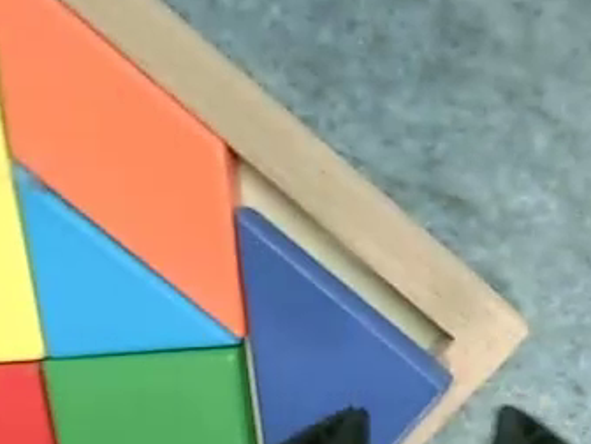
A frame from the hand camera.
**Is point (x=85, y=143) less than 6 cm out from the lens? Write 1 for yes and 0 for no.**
0

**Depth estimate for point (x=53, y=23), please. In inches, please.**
It's 5.5 in away.

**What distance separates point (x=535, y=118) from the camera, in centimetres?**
Approximately 14.0 cm.

